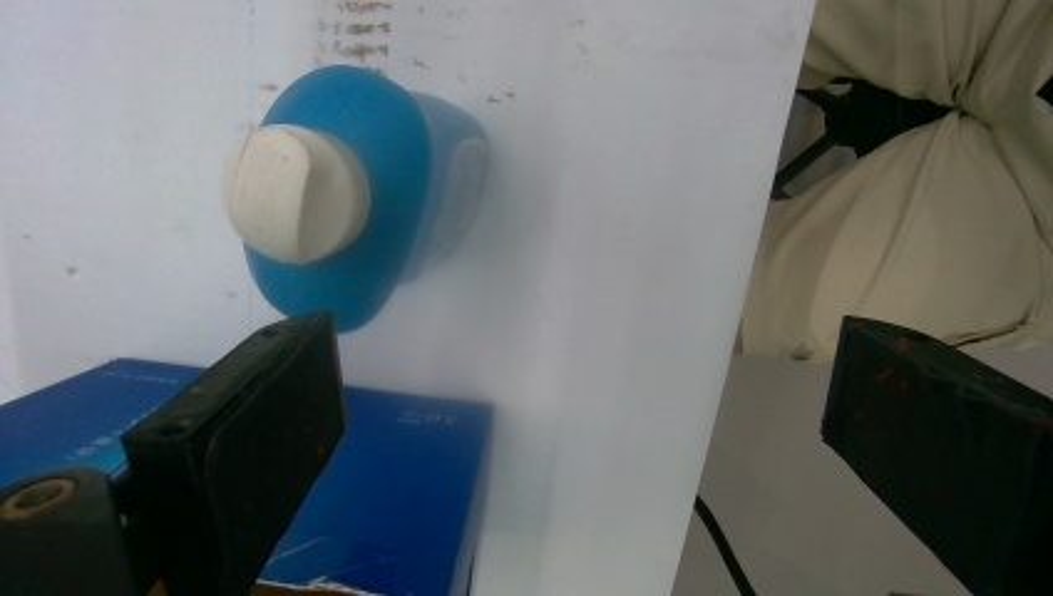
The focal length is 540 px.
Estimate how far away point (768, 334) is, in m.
0.46
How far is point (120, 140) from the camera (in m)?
0.31
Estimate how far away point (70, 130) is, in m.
0.31
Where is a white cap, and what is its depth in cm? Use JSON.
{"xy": [294, 175], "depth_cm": 12.1}
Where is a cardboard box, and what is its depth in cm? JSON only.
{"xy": [381, 535], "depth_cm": 21.1}
